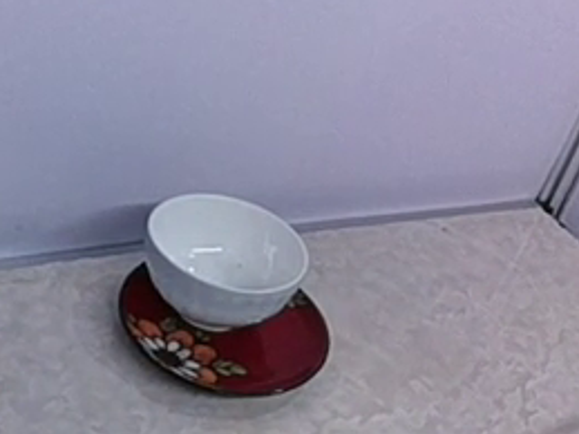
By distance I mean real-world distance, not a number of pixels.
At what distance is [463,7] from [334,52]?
15.1 cm

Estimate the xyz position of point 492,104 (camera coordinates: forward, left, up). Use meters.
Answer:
(0.848, -0.224, 0.126)

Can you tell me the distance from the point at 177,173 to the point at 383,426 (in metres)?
0.271

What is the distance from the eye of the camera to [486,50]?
0.790 m

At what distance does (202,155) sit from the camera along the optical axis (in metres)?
0.670

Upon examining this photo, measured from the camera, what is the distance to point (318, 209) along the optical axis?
79.2 cm

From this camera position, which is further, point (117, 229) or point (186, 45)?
point (117, 229)

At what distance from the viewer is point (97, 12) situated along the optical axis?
54.0cm

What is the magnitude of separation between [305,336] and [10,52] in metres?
0.300

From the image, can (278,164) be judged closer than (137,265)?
No

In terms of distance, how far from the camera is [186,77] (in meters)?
0.614

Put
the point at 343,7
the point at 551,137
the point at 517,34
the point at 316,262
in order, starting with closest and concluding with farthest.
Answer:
1. the point at 343,7
2. the point at 316,262
3. the point at 517,34
4. the point at 551,137

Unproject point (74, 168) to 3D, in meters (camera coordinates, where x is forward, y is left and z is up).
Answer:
(0.604, 0.167, 0.039)

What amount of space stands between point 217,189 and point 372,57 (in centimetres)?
18.5

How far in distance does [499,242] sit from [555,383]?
22.5 cm

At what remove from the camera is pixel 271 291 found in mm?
526

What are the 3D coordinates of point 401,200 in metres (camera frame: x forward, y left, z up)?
(0.857, -0.122, 0.019)

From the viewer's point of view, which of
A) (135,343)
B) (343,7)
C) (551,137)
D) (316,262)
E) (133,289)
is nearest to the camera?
(135,343)

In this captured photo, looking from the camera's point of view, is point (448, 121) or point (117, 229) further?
point (448, 121)

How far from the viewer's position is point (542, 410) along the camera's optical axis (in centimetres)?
62.4

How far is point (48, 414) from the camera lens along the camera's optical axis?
0.472m

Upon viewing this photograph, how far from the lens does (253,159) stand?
70.4 cm

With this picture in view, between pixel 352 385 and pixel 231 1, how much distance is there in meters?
0.307
